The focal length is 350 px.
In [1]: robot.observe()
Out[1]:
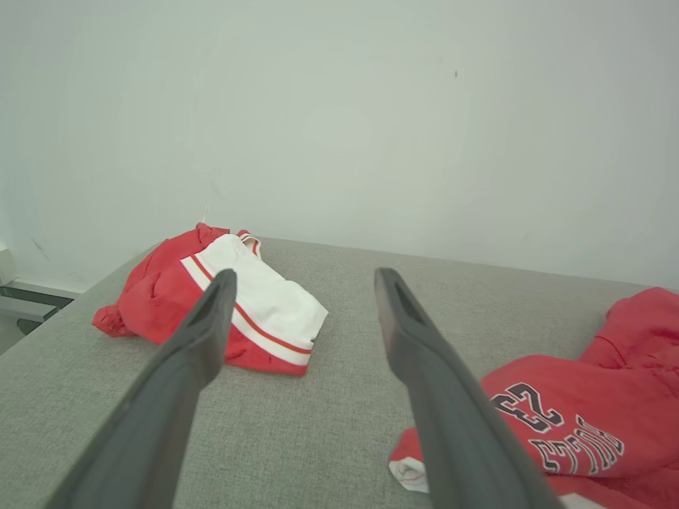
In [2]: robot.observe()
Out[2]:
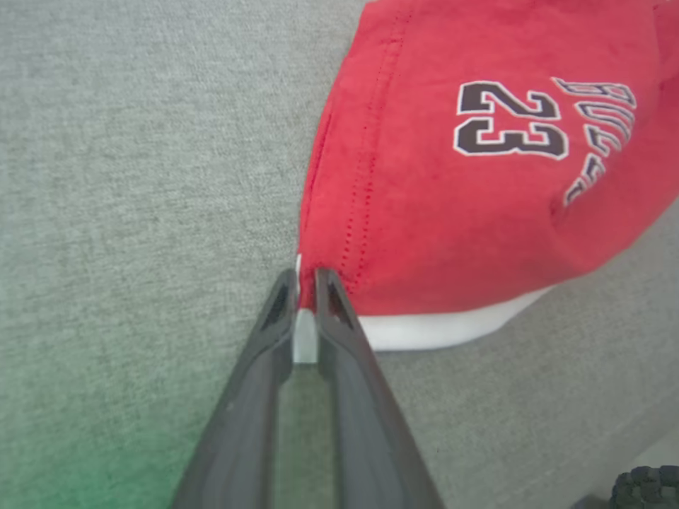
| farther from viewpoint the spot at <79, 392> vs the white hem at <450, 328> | white hem at <450, 328> |
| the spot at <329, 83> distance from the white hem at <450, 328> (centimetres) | 10.3 |
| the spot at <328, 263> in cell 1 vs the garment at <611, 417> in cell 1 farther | spot at <328, 263> in cell 1 |
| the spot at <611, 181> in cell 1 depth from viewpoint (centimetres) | 61.0 |
